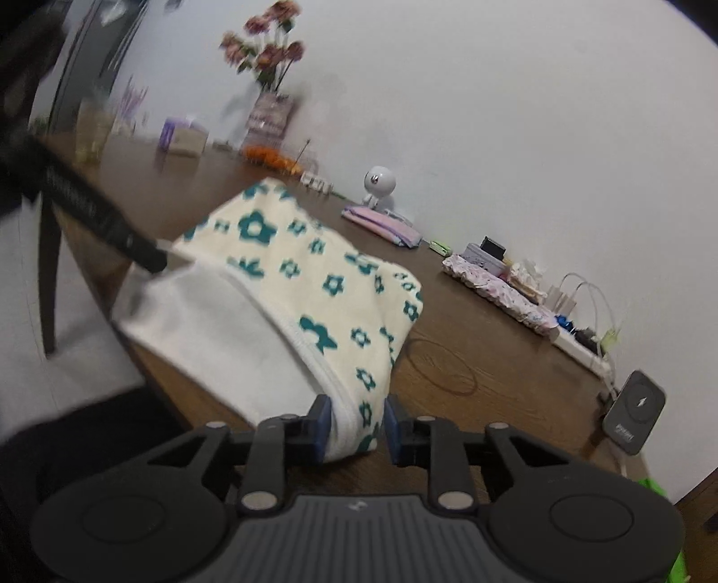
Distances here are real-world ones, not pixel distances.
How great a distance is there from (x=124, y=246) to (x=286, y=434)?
160 millimetres

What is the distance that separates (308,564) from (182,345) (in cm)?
16.7

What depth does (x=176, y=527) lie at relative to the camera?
4.5 centimetres

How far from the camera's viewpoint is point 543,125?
58.7cm

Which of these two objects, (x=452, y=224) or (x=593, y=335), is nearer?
(x=593, y=335)

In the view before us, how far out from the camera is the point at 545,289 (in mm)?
660

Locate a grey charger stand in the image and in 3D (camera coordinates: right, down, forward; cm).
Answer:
[635, 411], at (27.8, 8.6, 23.5)

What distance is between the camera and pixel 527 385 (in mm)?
329

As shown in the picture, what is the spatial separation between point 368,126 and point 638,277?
78.5 cm

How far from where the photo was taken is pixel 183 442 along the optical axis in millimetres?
78

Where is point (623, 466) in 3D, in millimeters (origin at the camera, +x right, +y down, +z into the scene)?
(295, 156, 252)

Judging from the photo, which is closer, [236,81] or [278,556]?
[278,556]

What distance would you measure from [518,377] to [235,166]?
70.6cm

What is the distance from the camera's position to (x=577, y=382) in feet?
1.36

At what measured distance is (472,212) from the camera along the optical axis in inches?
29.05

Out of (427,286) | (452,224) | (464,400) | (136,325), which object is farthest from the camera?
(452,224)

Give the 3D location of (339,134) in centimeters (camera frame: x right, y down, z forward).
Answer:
(-4.6, -54.3, 84.6)

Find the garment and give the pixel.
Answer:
(292, 278)

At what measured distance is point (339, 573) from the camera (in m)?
0.04
